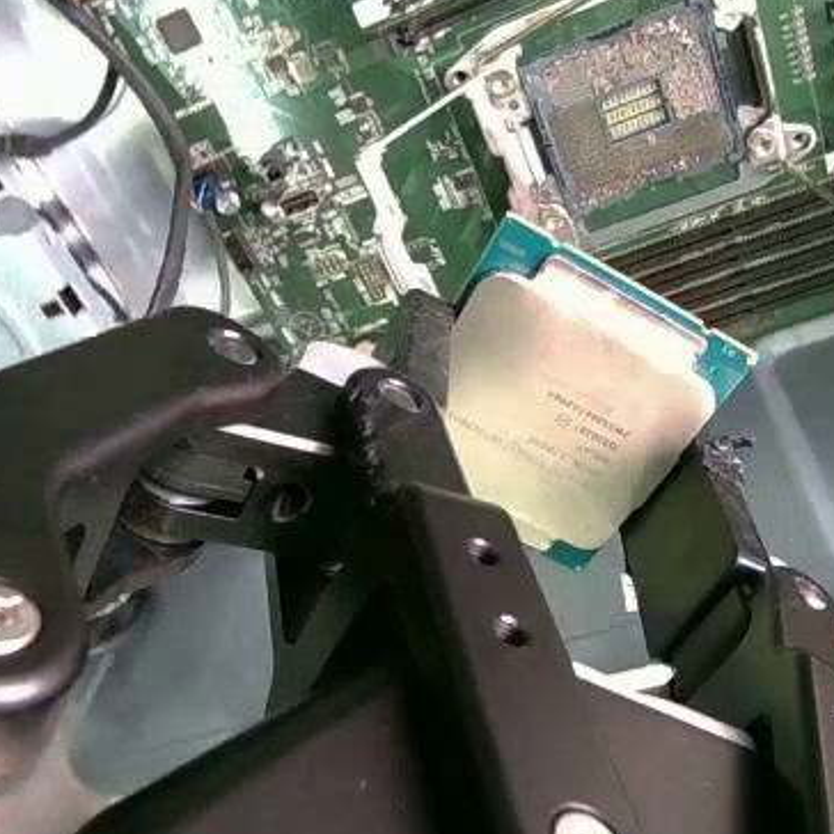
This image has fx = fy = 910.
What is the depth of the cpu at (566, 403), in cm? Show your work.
Physical size ≈ 4.2 cm
Opposite edges: (452, 337), (671, 465)
Size in the image = √((671 - 452)² + (465 - 337)²) = 254 px
Depth = focal length · physical size / size in the image = 910 · 4.2 / 254 = 15.0 cm
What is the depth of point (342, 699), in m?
0.073
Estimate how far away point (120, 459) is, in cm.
8.4
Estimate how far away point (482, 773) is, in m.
0.064
